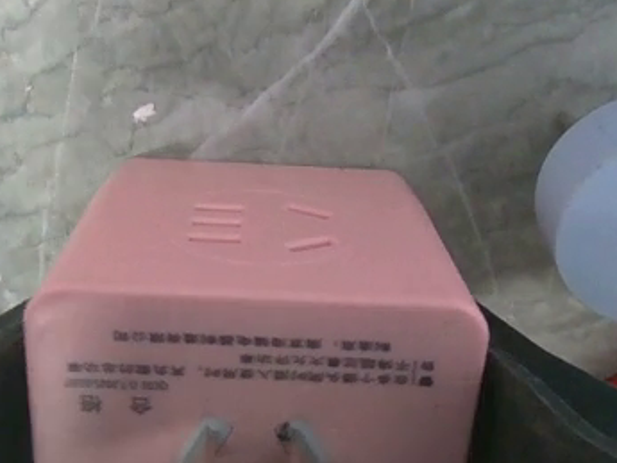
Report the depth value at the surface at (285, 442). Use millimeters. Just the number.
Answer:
105
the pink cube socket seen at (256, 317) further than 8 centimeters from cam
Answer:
yes
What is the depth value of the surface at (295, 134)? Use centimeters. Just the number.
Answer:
15.0
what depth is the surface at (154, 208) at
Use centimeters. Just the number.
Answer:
12.5
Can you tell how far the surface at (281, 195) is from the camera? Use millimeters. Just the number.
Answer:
135
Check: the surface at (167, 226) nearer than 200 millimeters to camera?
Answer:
yes
